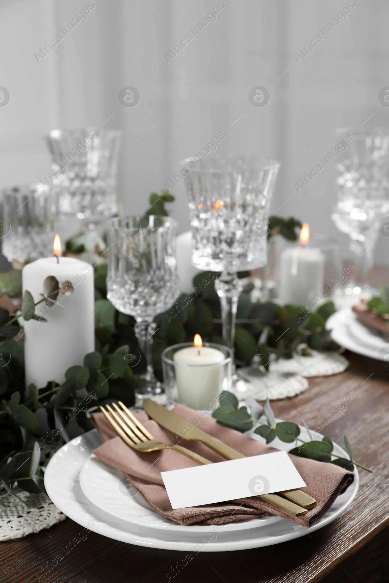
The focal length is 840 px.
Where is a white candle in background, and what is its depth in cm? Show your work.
Position in the image: (61, 321)
Endpoints: (45, 385), (60, 249)
Size in pixels = √((60 − 45)² + (385 − 249)²) = 137 px
Real size ≈ 13.3 cm
Distance from the camera = focal length × real size ÷ size in pixels = 840 × 13.3 ÷ 137 = 81.5 cm
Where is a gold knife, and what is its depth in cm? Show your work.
Position in the image: (227, 452)
Endpoints: (144, 401), (307, 509)
Size in pixels = √((307 − 144)² + (509 − 401)²) = 196 px
Real size ≈ 17.1 cm
Distance from the camera = focal length × real size ÷ size in pixels = 840 × 17.1 ÷ 196 = 73.3 cm
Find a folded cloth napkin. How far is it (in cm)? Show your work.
Position in the image: (219, 512)
Endpoints: (95, 449), (343, 491)
Size in pixels = √((343 − 95)² + (491 − 449)²) = 252 px
Real size ≈ 20.6 cm
Distance from the camera = focal length × real size ÷ size in pixels = 840 × 20.6 ÷ 252 = 68.7 cm
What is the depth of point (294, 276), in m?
1.196
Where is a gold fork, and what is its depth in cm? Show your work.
Position in the image: (148, 445)
Endpoints: (101, 411), (306, 513)
Size in pixels = √((306 − 101)² + (513 − 411)²) = 229 px
Real size ≈ 20.1 cm
Distance from the camera = focal length × real size ÷ size in pixels = 840 × 20.1 ÷ 229 = 73.7 cm
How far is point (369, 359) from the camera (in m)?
1.033
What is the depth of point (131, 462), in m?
0.712
